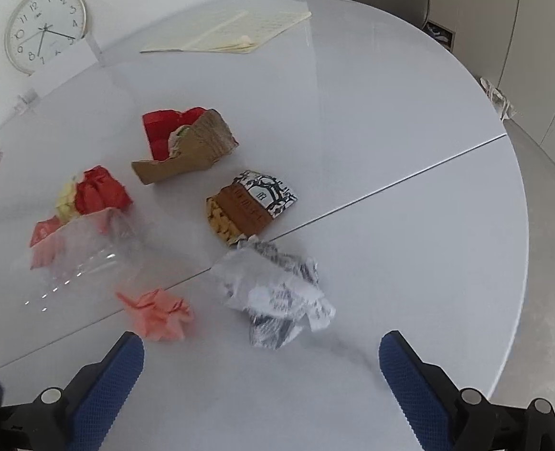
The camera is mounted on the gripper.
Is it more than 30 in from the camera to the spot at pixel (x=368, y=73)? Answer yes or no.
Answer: no
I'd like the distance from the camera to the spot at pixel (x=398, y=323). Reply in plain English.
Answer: Somewhere near 6.7 in.
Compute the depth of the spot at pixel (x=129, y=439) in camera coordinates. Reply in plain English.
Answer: About 5.7 in.
